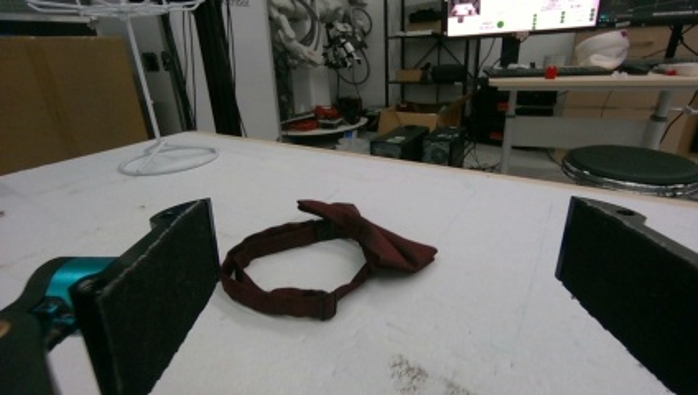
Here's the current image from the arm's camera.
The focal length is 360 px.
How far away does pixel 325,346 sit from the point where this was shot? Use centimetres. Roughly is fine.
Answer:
19 centimetres
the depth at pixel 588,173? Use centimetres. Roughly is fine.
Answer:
96 centimetres
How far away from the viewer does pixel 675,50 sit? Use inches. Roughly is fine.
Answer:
57 inches
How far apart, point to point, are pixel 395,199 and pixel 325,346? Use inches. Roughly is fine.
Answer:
8 inches
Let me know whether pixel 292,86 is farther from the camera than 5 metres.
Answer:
no
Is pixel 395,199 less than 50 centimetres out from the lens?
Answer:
yes
